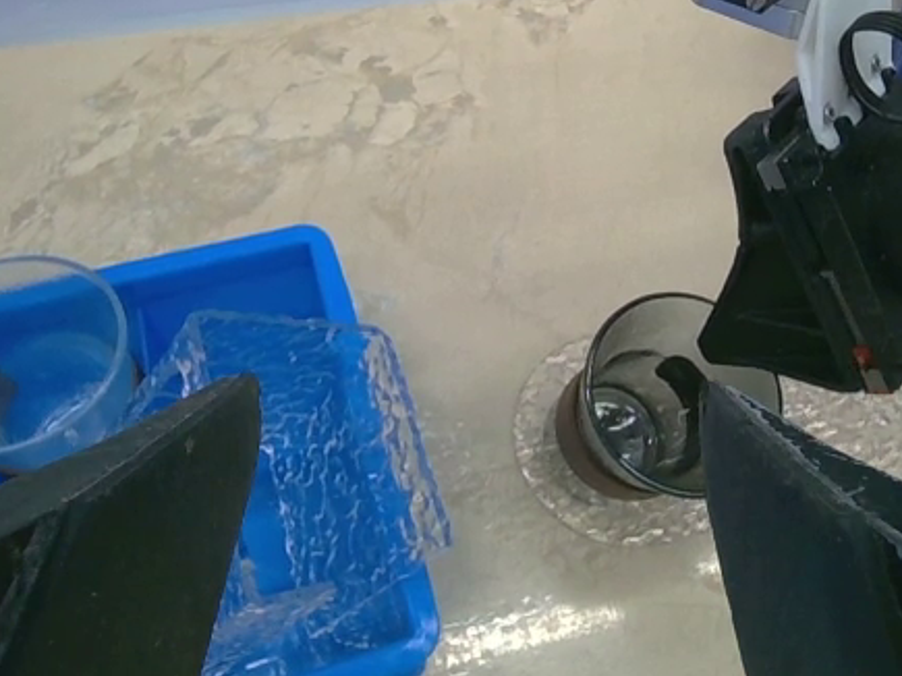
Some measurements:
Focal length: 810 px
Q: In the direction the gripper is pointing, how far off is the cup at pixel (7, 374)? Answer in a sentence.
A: The cup at pixel (7, 374) lies ahead of the gripper tips, along the gripper axis, by 11.8 cm.
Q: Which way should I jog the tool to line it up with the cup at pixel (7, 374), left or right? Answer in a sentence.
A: To grasp the cup at pixel (7, 374), the jaws have to slide left.
